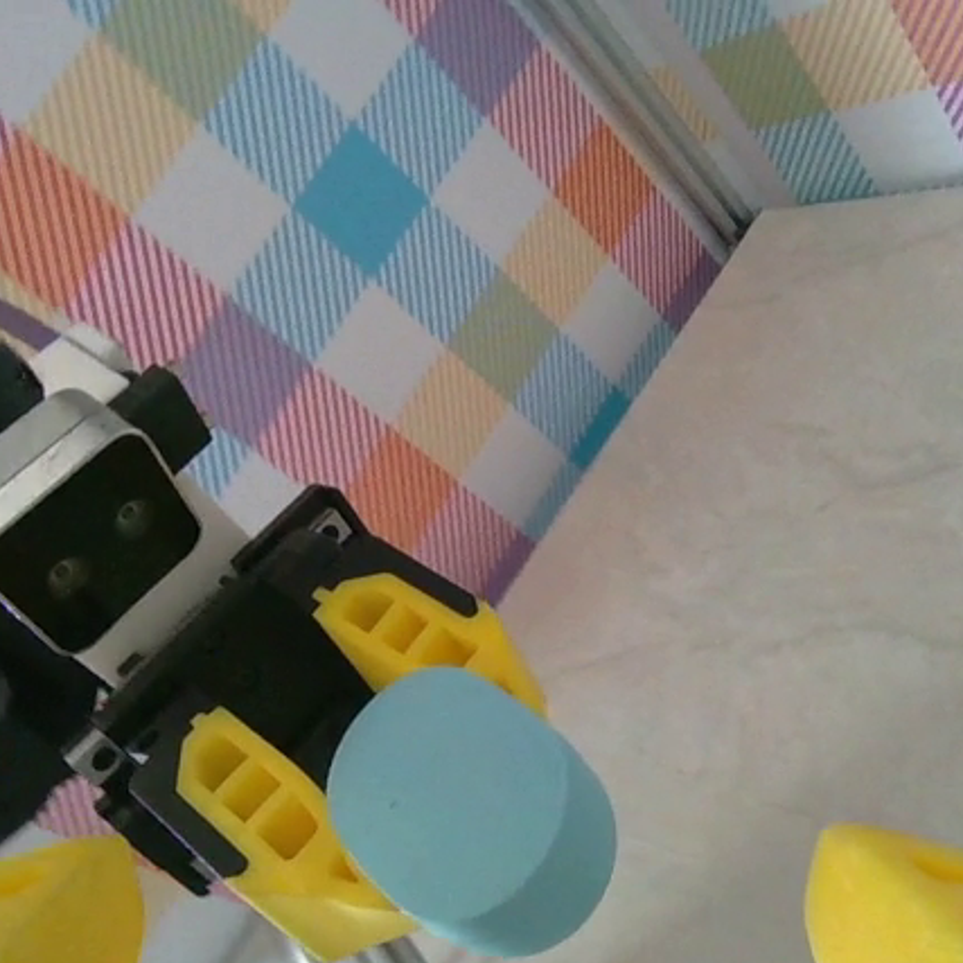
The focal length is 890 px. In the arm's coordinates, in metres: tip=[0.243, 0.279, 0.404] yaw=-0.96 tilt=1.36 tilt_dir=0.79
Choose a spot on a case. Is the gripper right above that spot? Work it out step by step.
Case: at (467, 822)
Going straight down, the gripper lands: right of the picture
Error right in the picture ~ -0.028 m
Error up in the picture ~ 0.032 m
Picture right, in the arm's axes = (cos(yaw), sin(yaw)) = (cos(-0.96), sin(-0.96)) = (0.574, -0.819)
Picture up, in the arm's axes = (-sin(yaw), cos(yaw)) = (0.819, 0.574)
Move = error right * picture right + error up * picture up = -0.028 * (0.574, -0.819) + 0.032 * (0.819, 0.574) = (0.010, 0.041) m
New position = tip + move = (0.243, 0.279) + (0.010, 0.041) = (0.253, 0.320) m
Distance to move = sqrt(0.010**2 + 0.041**2) = 0.042 m
Lined up (within 0.02 m)? 0.042 >= 0.02, so no
